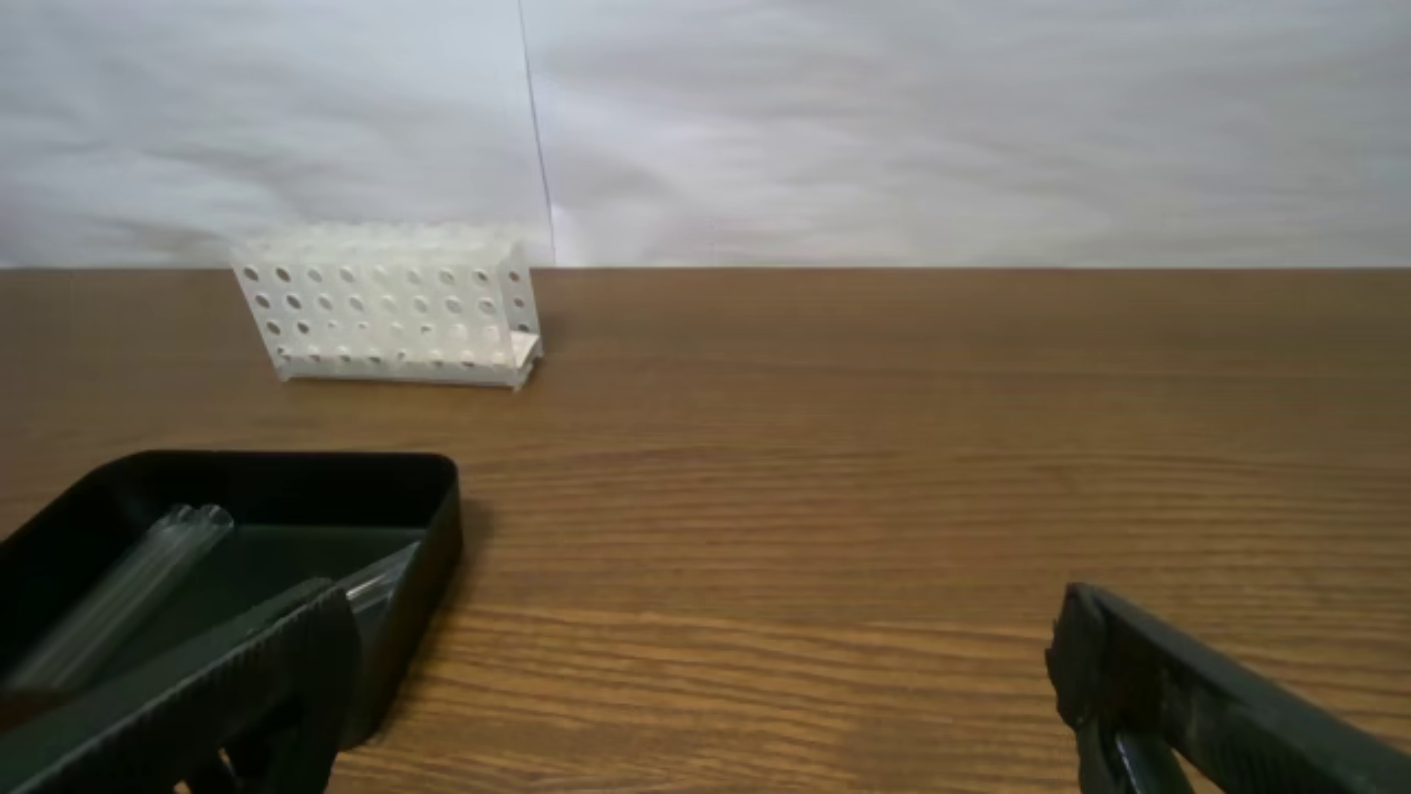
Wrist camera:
| length (the white plastic test-tube rack at (389, 301)) (millimetres) | 196 |
| the white plastic test-tube rack at (389, 301) grasp width (millimetres) | 106 |
